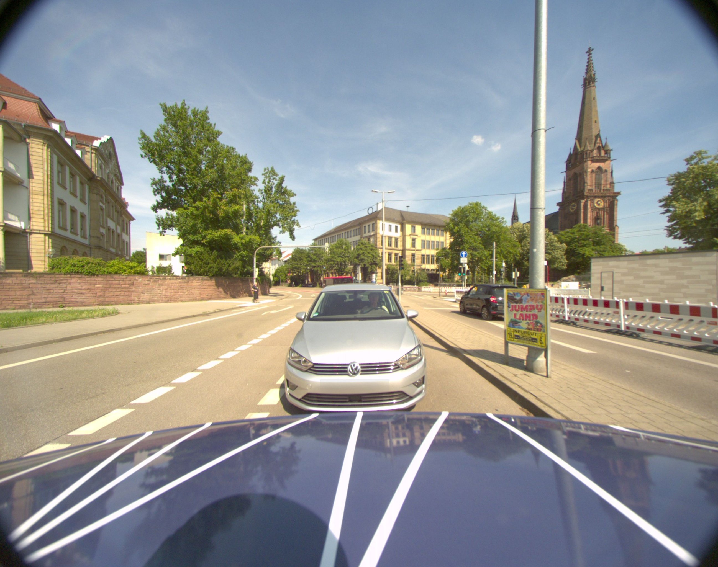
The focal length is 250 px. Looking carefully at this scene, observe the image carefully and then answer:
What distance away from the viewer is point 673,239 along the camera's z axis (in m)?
37.0

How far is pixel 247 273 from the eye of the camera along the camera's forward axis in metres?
31.6

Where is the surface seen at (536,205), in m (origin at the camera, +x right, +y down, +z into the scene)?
(2.54, -1.16, 3.64)

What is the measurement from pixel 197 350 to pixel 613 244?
10161 centimetres

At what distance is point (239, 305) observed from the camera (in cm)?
2120

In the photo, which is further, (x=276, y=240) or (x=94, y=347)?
(x=276, y=240)

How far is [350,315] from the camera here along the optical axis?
579 centimetres

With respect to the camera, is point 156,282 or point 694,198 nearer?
point 156,282

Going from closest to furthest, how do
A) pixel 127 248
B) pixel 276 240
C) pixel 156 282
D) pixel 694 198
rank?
pixel 156 282
pixel 276 240
pixel 694 198
pixel 127 248

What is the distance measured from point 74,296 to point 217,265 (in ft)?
30.5

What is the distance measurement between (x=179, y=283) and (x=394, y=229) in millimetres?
58959

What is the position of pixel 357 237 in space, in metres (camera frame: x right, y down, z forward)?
(-0.84, -15.09, 77.33)

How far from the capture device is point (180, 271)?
70.9 metres

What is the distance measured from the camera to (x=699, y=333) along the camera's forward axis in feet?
27.0

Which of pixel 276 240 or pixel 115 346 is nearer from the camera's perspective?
pixel 115 346

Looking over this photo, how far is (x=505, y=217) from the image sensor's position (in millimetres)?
55761

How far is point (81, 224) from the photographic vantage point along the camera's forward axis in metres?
29.8

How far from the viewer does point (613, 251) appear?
71589mm

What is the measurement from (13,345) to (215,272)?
17.6 meters

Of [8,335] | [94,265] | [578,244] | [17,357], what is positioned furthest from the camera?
[578,244]

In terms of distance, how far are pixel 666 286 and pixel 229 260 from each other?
29.2m

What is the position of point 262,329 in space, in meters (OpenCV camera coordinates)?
(-3.78, 1.66, 9.78)

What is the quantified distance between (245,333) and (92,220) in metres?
39.9
